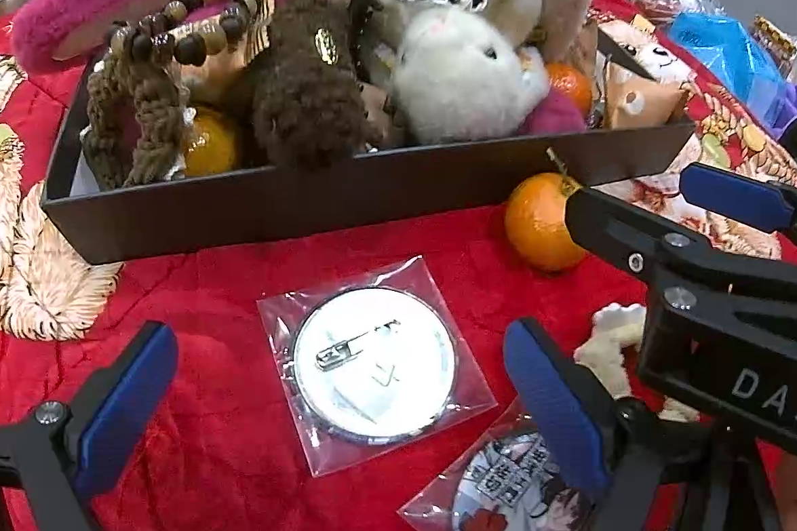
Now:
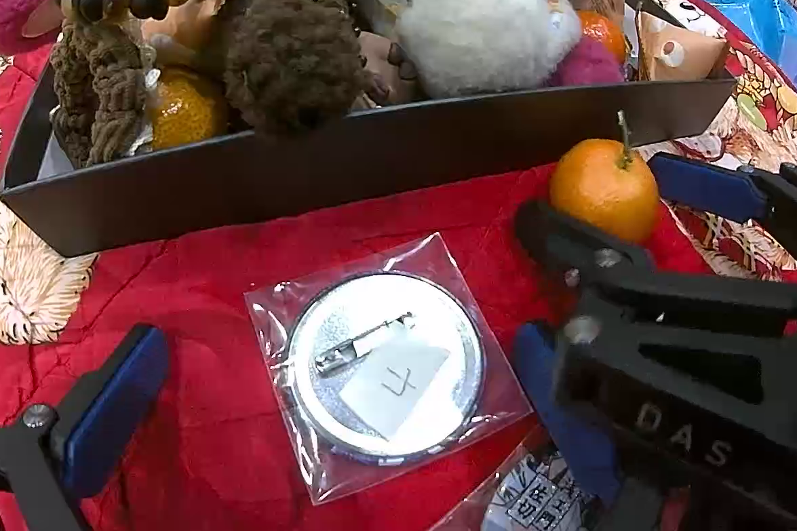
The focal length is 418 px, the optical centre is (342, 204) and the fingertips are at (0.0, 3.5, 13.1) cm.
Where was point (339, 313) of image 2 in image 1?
[335, 319]
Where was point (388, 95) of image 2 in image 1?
[382, 139]
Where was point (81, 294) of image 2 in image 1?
[107, 298]
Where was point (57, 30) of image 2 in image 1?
[87, 58]
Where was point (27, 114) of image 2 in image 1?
[62, 134]
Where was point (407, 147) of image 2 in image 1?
[397, 183]
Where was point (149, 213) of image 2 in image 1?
[177, 229]
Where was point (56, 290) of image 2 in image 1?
[84, 293]
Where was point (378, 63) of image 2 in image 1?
[375, 112]
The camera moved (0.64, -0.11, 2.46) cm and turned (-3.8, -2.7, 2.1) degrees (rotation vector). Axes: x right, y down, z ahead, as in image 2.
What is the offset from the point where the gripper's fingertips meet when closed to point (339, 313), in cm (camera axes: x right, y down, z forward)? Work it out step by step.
In image 1: (335, 319)
Lens distortion: small
With the camera's turn undone = (335, 319) rotated by (3.8, 2.7, -2.1) degrees = (358, 290)
Disparity in y = 290 - 313 = -23 px
Pixels from centre = 290 - 204 = 86 px
Depth = (focal length * move down - pixels from centre * move ahead) / disparity = (418 * (-0.11) - 86 * 2.46) / (-23) = (-45.98 - 211.56) / (-23) = -257.54 / (-23) = 11.2 cm
Right of the camera = (x - centre x) * depth / focal length = (339 - 342) * 11.2 / 418 = -0.1 cm
Down from the camera = (y - centre y) * depth / focal length = (313 - 204) * 11.2 / 418 = 2.9 cm
Offset = (right, down, depth) - fingertips = (-0.1, 2.9, 11.2) - (0.0, 3.5, 13.1) = (-0.1, -0.6, -1.9) cm
Would the fingertips close on that exact spot? yes
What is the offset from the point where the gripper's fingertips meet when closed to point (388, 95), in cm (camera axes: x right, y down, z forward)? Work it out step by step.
In image 1: (382, 139)
Lens distortion: too large to triangulate
Estimated depth ~ 12.2 cm
Right of the camera = (x - centre x) * depth / focal length = (388 - 342) * 12.2 / 418 = 1.3 cm
Down from the camera = (y - centre y) * depth / focal length = (95 - 204) * 12.2 / 418 = -3.2 cm
Offset = (right, down, depth) - fingertips = (1.3, -3.2, 12.2) - (0.0, 3.5, 13.1) = (1.3, -6.7, -0.9) cm
Would the fingertips close on that exact spot? no
